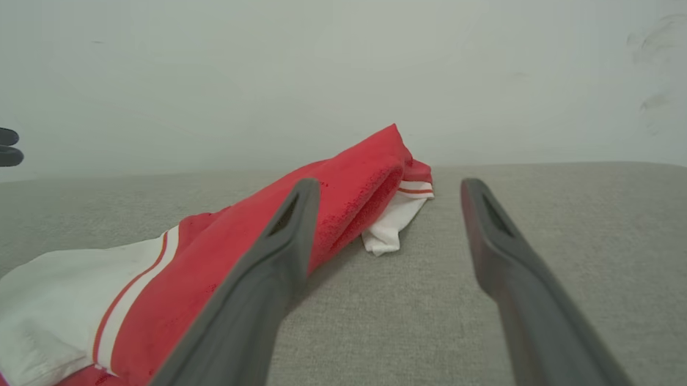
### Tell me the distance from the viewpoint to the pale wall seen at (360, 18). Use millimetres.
Roughly 488 millimetres.

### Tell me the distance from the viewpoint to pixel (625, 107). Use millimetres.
Roughly 474 millimetres.

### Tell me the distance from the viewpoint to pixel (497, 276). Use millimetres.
Roughly 76 millimetres.

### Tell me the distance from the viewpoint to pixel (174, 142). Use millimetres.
Roughly 645 millimetres.

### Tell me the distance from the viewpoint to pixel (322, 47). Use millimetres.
Roughly 518 millimetres.

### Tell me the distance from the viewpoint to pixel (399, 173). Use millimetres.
Roughly 298 millimetres.

